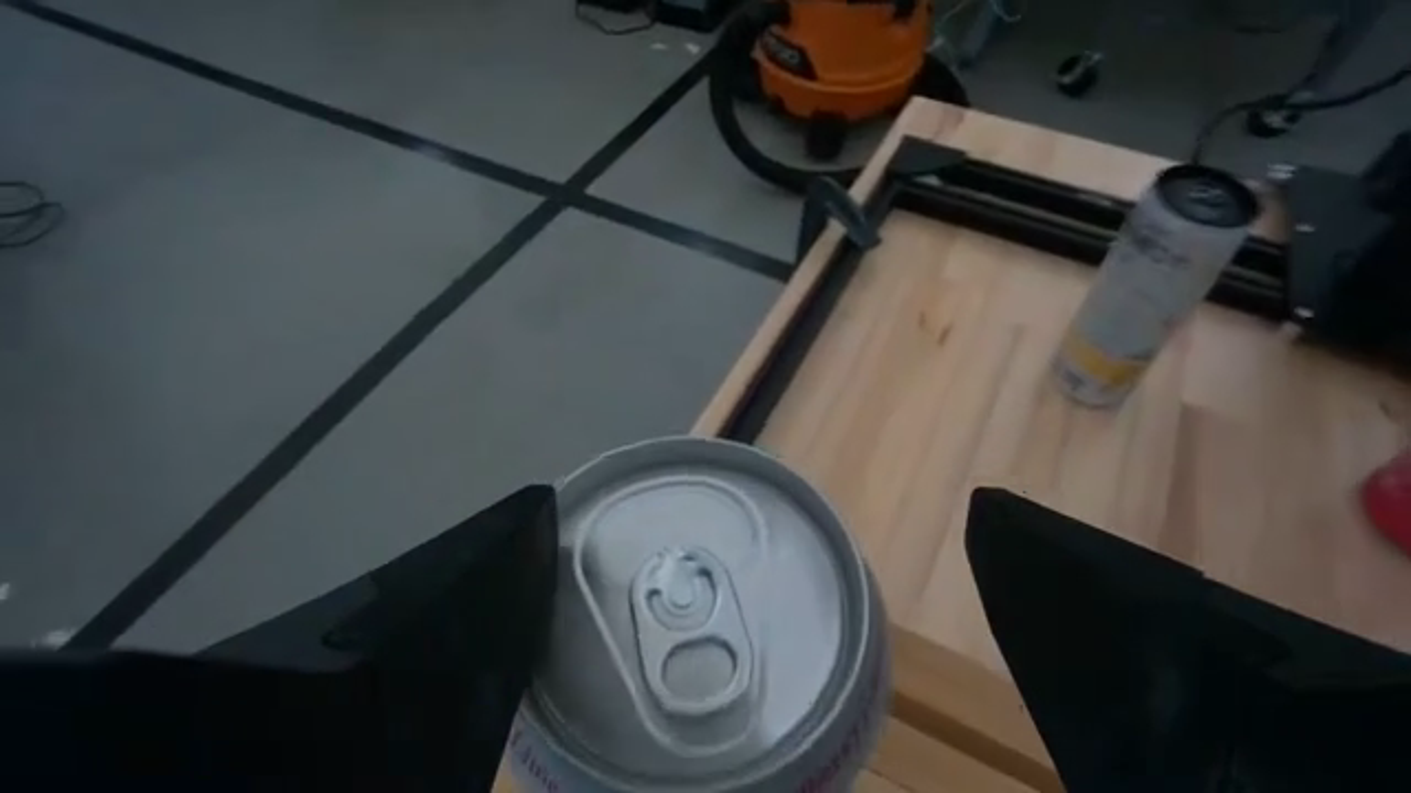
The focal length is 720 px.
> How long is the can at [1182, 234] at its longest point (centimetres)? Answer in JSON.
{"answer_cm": 15.9}
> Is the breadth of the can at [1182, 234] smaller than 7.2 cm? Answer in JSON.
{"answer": true}
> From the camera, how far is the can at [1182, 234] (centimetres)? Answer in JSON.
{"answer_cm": 37.9}
